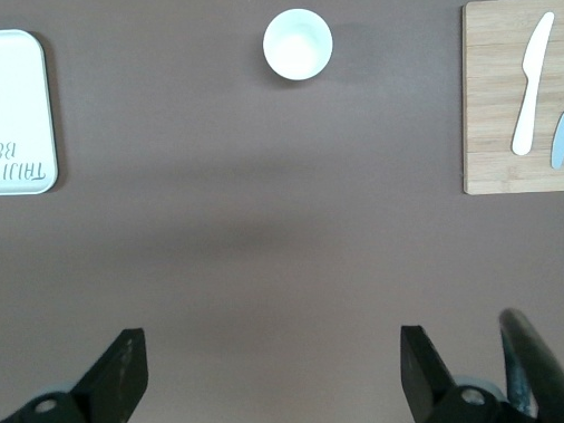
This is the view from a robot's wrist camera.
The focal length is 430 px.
up-down alignment to the cup, tool frame: Up 18.5 centimetres
fingertip approach distance the cup: 38.6 centimetres
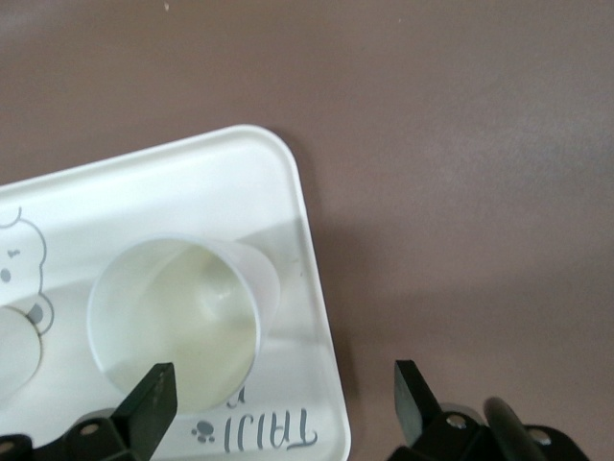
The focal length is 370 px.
up-down alignment to the cup at pixel (188, 302), tool frame: Up 0.7 centimetres
fingertip approach distance the tray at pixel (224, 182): 7.7 centimetres
